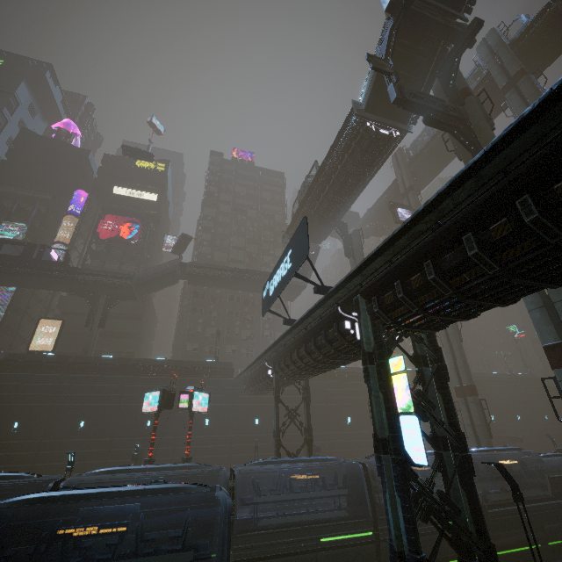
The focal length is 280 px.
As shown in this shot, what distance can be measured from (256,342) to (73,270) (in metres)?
28.2

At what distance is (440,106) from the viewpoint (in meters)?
19.2

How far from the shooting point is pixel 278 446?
20406 millimetres

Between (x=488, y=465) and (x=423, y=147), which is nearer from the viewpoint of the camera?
(x=488, y=465)

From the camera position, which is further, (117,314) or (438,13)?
(117,314)

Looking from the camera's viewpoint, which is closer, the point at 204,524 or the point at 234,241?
the point at 204,524

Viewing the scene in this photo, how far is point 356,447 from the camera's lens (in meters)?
34.8

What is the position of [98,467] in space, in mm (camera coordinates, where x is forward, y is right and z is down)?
(26969, -17488, 17909)

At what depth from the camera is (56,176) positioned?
5031 cm

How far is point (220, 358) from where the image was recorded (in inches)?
1742

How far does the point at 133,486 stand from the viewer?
9.54 metres

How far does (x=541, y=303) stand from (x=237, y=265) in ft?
145

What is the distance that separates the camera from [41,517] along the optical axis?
1262 centimetres

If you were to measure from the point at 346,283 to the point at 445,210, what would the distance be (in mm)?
4647

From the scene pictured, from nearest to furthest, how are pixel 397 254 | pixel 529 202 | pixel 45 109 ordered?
pixel 529 202 < pixel 397 254 < pixel 45 109

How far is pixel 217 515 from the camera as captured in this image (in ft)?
79.5

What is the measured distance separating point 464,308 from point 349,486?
52.9 ft

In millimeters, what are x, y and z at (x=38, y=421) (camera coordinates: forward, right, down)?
(27312, -23600, 13614)

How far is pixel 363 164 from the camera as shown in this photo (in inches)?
1005

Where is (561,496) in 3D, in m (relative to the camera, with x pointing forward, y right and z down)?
(20.44, 20.41, 15.68)

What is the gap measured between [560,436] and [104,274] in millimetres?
70525

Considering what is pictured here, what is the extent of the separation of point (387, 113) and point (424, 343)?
66.5ft

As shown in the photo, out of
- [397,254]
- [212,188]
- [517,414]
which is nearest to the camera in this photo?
[397,254]
